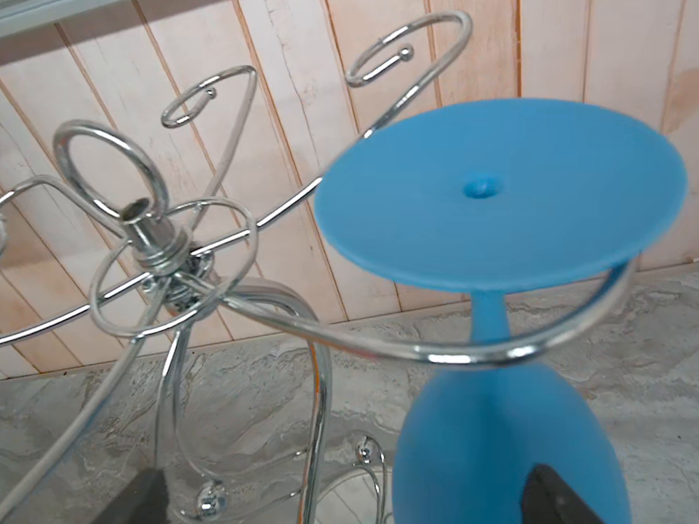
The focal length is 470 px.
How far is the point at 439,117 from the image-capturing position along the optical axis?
12.4 centimetres

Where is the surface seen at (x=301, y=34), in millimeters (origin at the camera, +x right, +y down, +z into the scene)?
(-39, -169, 357)

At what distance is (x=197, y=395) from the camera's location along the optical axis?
1.712 ft

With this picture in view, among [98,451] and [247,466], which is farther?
[98,451]

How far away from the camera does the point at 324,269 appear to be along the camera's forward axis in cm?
51.6

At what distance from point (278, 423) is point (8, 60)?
1.254ft

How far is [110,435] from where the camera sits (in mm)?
515

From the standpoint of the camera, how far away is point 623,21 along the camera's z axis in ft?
1.148

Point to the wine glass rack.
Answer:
(156, 249)

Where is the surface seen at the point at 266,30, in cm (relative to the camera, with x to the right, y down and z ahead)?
(-6.6, -17.1, 35.5)

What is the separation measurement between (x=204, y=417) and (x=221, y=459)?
0.052 metres

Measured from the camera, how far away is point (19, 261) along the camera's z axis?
511 millimetres

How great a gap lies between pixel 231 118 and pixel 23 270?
31.0 centimetres

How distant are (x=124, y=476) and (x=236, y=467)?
0.389 feet

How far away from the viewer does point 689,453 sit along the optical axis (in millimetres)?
374

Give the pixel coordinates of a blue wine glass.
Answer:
(474, 453)

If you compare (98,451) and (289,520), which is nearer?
(289,520)

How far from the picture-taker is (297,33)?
35.7 centimetres

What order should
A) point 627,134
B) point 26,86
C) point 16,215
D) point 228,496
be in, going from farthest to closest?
point 16,215, point 228,496, point 26,86, point 627,134
